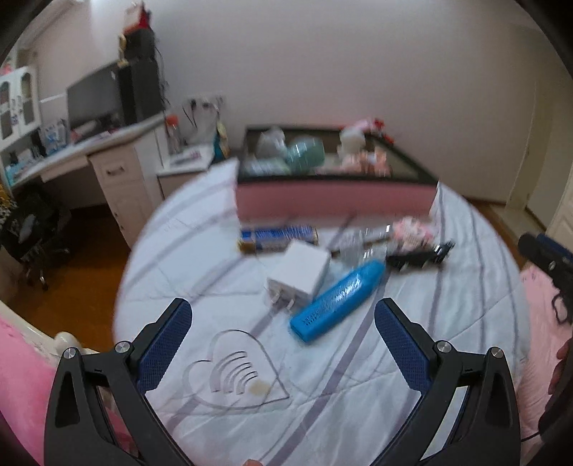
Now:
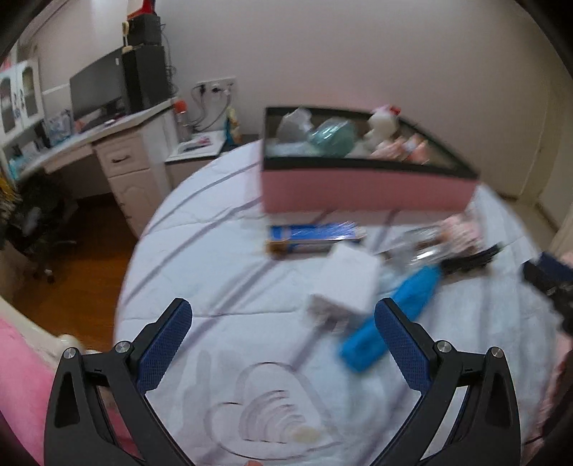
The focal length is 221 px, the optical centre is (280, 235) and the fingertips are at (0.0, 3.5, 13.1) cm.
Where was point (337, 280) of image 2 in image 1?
[289, 268]
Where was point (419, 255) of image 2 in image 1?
[366, 250]
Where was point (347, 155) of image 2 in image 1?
[315, 168]
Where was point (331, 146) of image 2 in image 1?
[302, 160]
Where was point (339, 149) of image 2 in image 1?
[309, 163]
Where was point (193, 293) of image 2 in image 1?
[179, 281]
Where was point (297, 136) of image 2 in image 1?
[273, 152]
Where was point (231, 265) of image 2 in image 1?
[210, 260]
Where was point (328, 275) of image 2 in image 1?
[283, 266]
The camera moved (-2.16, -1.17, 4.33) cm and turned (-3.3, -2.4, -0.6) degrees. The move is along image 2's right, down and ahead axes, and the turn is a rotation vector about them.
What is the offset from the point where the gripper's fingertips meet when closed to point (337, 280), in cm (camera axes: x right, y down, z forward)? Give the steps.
In image 1: (289, 268)
Lens distortion: small
Without the rotation = (289, 268) rotated by (3.3, 2.4, 0.6) degrees = (298, 255)
Disparity in x = 298 - 337 = -39 px
Pixels from centre = 298 - 280 = 18 px
Depth = (focal length * move right - pixels from centre * move ahead) / disparity = (221 * (-2.16) - 18 * 4.33) / (-39) = (-477.36 - 77.94) / (-39) = -555.3 / (-39) = 14.2 cm
Right of the camera ~ 3.8 cm
Down from the camera ~ 3.0 cm
Offset = (right, down, depth) - fingertips = (3.8, 3.0, 14.2) - (0.0, 3.5, 13.1) = (3.8, -0.5, 1.1) cm
Is that point where the fingertips would close? maybe
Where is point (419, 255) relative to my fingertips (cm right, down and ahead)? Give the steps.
In image 1: (366, 250)
Lens distortion: too large to triangulate
Depth by eye ~ 15.4 cm
Right of the camera ~ 11.2 cm
Down from the camera ~ 1.6 cm
Offset = (right, down, depth) - fingertips = (11.2, 1.6, 15.4) - (0.0, 3.5, 13.1) = (11.2, -1.9, 2.3) cm
Is that point where the fingertips would close? no
